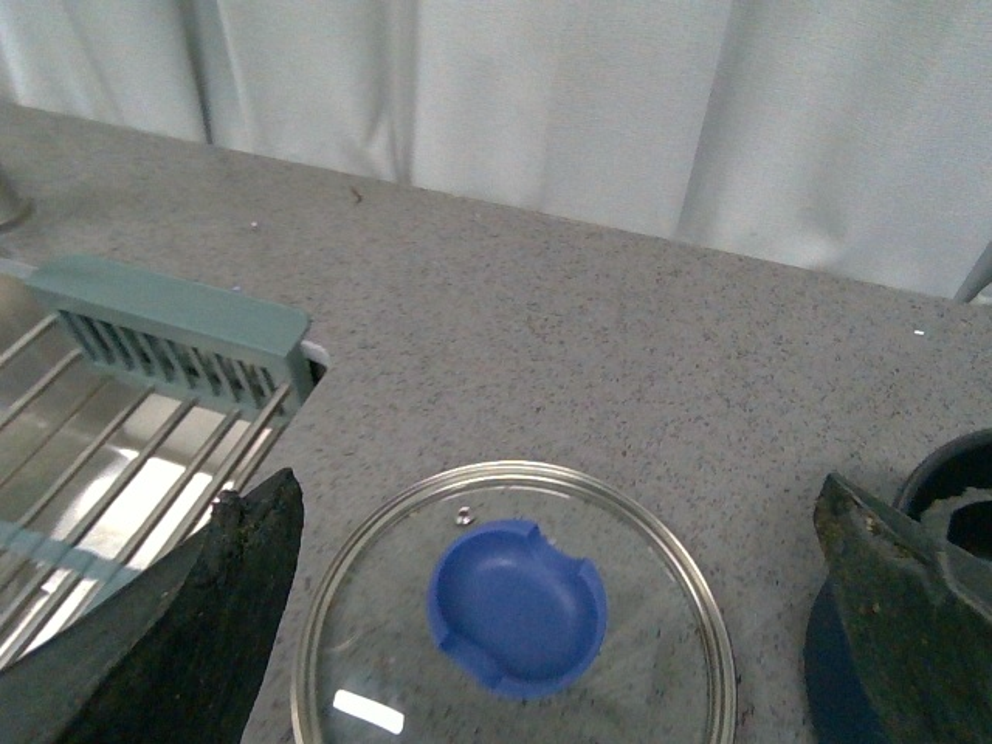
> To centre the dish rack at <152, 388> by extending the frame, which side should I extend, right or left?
left
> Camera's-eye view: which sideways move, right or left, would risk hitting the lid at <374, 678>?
left
